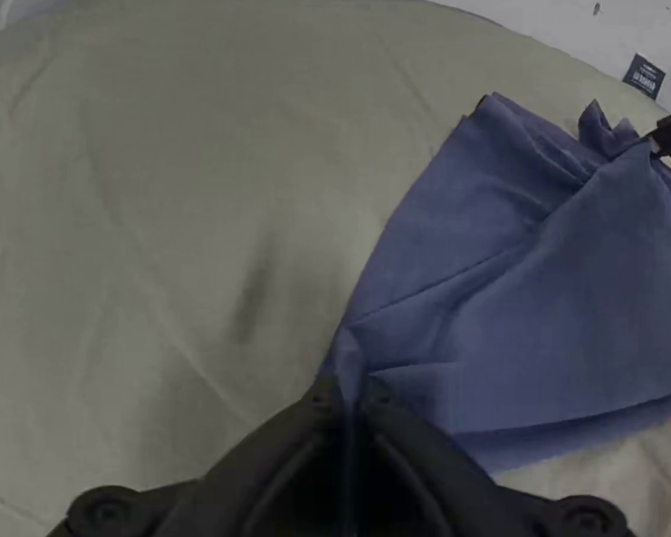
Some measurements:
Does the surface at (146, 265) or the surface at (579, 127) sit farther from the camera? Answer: The surface at (579, 127)
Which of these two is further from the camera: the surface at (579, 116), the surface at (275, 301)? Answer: The surface at (579, 116)
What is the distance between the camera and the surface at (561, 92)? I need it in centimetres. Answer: 41.7 centimetres
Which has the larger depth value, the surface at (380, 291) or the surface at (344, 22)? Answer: The surface at (344, 22)
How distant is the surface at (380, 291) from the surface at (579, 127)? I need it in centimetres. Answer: 38.2 centimetres
